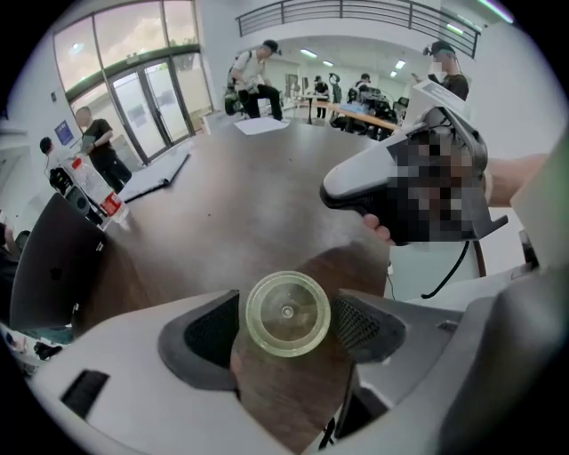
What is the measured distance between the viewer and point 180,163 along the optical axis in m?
0.366

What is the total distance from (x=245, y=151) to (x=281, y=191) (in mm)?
238

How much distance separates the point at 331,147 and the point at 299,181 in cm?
23.4

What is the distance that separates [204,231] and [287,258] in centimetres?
15.5

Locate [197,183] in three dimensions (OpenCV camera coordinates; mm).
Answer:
(-229, -110, 305)

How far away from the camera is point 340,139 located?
0.445 m

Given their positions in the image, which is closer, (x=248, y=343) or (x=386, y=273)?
(x=248, y=343)

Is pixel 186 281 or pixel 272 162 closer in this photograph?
pixel 186 281

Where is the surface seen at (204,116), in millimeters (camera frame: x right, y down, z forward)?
(-1849, -2491, 2289)

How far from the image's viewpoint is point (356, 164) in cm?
8.1

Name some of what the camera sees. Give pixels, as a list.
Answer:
- clear bottle (96, 183)
- dark laptop (53, 267)

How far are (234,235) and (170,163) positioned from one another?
1.490 ft

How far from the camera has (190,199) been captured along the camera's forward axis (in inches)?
10.66

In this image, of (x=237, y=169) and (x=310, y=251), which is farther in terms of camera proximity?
(x=237, y=169)

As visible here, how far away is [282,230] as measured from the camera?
21.8 centimetres

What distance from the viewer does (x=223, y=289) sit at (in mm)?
165

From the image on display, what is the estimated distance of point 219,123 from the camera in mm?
2546

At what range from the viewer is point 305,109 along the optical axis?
309.5 cm
